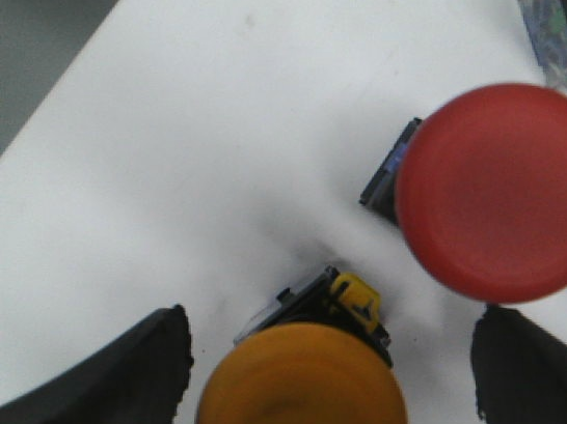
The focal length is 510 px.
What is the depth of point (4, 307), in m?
0.163
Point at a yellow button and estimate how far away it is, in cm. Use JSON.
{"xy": [303, 411], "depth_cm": 8.9}
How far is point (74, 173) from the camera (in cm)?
16.2
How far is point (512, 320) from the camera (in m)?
0.107
